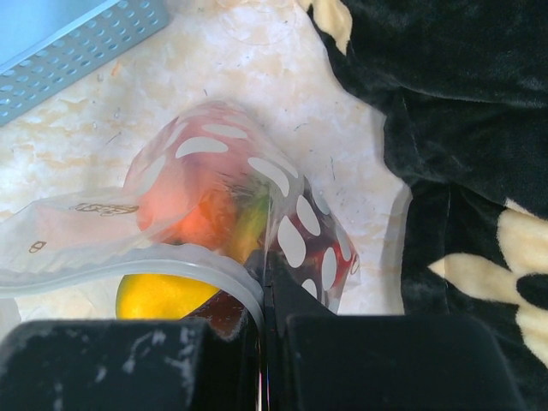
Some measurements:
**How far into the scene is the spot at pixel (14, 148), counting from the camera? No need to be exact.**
33 cm.

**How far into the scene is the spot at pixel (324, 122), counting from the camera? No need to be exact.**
35 cm.

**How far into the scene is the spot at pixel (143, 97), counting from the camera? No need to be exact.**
34 cm.

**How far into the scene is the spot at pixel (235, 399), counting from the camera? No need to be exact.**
6 cm.

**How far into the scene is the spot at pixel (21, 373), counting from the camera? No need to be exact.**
3 cm.

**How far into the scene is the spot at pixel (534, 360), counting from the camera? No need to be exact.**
27 cm.

